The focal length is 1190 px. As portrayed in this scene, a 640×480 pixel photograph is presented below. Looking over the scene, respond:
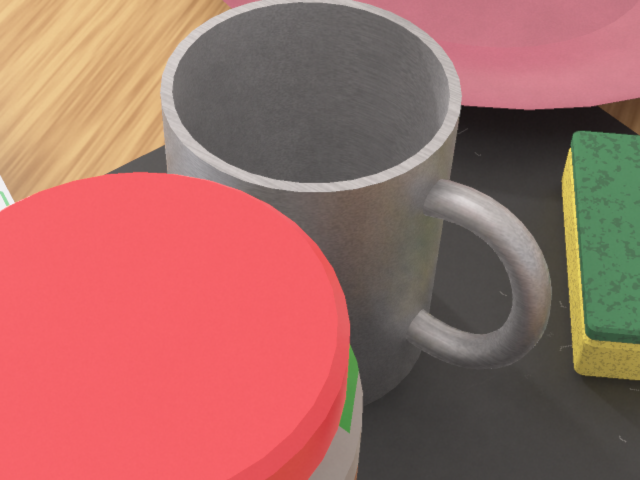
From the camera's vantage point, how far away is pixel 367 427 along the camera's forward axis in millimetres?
346

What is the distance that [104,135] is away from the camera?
0.430m

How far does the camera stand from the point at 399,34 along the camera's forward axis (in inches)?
12.78

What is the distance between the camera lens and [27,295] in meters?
0.183

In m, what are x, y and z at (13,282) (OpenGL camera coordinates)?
(-0.048, -0.007, -0.185)

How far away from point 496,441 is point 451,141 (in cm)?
9.6

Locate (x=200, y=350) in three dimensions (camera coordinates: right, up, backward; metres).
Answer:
(-0.018, -0.016, -0.177)

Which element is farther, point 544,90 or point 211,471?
point 544,90

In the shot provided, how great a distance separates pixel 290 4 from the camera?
0.328 meters

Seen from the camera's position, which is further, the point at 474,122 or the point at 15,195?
the point at 474,122

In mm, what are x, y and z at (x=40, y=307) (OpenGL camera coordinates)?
(-43, -10, -182)

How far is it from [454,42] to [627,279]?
0.144m

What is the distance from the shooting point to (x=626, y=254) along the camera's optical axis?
362 millimetres

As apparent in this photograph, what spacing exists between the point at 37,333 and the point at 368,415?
0.183 metres

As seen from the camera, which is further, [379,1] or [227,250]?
[379,1]

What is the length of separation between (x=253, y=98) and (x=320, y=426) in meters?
0.191

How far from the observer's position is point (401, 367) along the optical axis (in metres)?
0.351

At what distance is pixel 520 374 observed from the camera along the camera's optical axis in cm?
36.0

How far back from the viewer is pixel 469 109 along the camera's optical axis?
44.1 cm

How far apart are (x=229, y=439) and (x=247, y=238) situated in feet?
0.125

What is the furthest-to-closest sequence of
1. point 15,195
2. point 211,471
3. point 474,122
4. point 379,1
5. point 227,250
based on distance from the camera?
point 379,1 → point 474,122 → point 15,195 → point 227,250 → point 211,471

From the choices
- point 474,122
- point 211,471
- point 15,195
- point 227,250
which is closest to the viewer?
point 211,471
